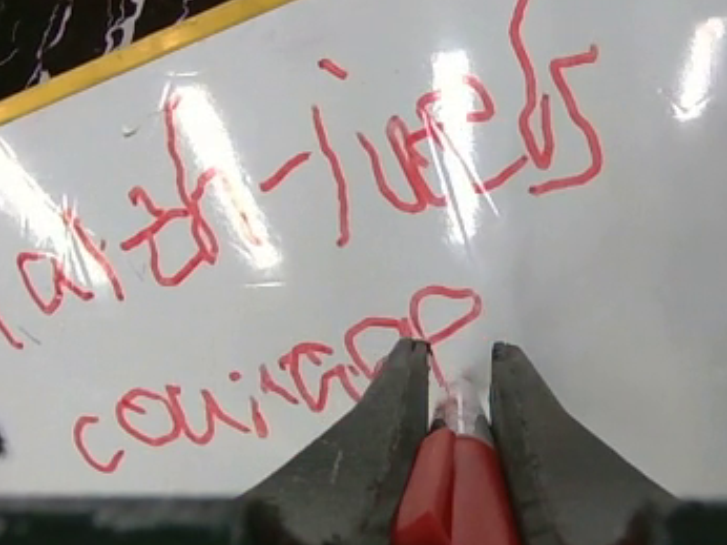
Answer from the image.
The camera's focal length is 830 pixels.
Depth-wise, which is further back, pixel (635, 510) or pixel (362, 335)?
pixel (362, 335)
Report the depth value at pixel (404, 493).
0.085 m
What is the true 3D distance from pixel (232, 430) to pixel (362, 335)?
0.056 m
